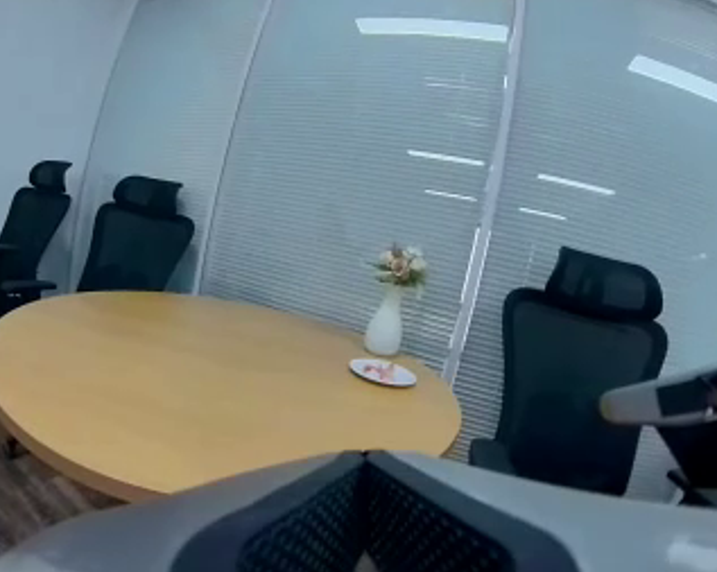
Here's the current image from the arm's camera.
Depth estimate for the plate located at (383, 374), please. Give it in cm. 76.9 centimeters
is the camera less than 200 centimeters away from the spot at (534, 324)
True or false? True
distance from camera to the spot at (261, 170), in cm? 132.2 centimeters
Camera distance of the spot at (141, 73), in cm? 152.2 centimeters
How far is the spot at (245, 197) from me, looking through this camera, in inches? 53.1 inches
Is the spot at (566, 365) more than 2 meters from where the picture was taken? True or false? False
